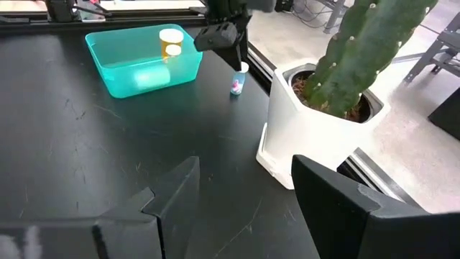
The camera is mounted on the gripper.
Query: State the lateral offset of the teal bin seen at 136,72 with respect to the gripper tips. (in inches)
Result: left: 6.4 in
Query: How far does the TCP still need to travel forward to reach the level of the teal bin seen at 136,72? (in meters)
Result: about 0.300 m
